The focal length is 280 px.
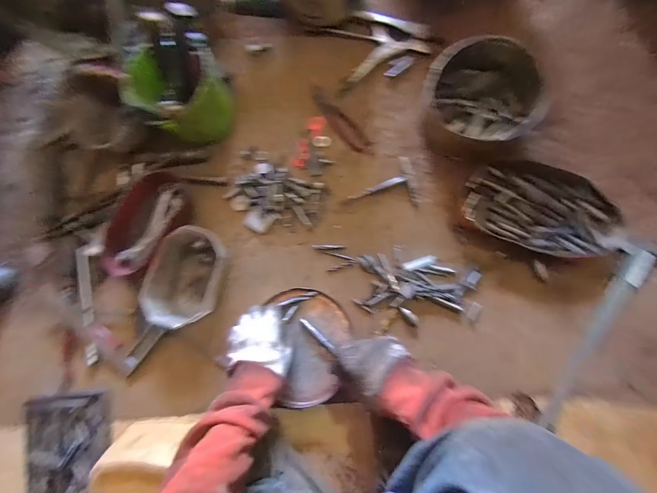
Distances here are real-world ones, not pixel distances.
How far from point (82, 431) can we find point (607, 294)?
979 mm

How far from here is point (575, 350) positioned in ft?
1.608

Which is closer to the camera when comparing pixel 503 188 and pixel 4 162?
pixel 503 188

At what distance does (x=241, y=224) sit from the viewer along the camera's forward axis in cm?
58.3

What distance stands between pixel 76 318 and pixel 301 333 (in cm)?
45.2

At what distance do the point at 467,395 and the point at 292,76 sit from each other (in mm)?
660

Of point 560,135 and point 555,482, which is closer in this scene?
point 555,482

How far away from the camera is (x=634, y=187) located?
513 mm

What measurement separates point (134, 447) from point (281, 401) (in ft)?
0.790

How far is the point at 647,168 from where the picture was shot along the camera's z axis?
0.500 m

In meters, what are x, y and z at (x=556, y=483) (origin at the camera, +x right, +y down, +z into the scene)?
(0.122, 0.127, 0.150)

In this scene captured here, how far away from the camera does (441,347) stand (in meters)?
0.505

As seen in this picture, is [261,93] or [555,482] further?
[261,93]

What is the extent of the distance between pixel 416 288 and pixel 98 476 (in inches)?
23.22

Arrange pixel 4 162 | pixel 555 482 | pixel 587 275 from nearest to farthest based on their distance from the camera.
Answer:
pixel 555 482 → pixel 587 275 → pixel 4 162

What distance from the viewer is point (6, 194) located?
0.642m

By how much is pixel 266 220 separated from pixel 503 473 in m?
0.505

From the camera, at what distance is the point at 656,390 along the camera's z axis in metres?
0.464

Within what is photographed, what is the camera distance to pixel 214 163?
22.90 inches

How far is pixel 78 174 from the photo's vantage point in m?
0.590

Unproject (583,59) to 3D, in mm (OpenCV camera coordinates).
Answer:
(473, -347, 520)

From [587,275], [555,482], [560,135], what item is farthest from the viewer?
[560,135]

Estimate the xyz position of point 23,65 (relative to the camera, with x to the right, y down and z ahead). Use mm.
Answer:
(-666, -395, 610)
